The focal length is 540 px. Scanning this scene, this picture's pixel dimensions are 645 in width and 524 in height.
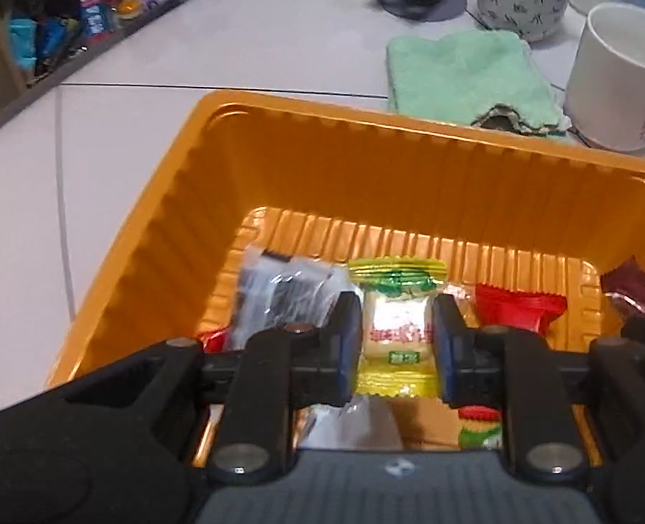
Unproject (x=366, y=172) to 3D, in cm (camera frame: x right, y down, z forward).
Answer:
(2.4, -5.0, 29.4)

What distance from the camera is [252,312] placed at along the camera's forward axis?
24.4cm

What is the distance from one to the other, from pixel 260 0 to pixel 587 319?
409mm

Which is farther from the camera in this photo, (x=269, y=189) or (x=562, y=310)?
(x=269, y=189)

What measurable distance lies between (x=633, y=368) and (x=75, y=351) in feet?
0.665

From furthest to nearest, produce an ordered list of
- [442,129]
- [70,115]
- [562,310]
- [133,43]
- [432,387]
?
[133,43] > [70,115] > [442,129] > [562,310] > [432,387]

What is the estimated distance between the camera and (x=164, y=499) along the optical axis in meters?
0.057

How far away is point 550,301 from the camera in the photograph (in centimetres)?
24.7

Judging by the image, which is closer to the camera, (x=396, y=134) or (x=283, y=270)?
(x=283, y=270)

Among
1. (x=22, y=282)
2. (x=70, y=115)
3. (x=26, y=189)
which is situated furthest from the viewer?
(x=70, y=115)

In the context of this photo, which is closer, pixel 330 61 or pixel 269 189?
pixel 269 189

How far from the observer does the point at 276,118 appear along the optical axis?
0.940ft

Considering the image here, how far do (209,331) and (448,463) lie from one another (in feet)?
0.728

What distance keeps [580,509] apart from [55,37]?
3.330 ft

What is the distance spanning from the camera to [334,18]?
45.1 centimetres

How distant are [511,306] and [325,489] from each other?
211 millimetres

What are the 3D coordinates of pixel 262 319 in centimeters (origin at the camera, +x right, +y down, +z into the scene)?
(-2.7, 2.6, 24.3)

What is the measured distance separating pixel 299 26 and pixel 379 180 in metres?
0.226

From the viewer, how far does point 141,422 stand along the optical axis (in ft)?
0.240

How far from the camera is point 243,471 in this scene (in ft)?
0.212

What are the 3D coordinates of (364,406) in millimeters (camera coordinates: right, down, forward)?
(17, 66, 236)

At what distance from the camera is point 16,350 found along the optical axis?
0.281m

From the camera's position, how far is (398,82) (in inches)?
14.28
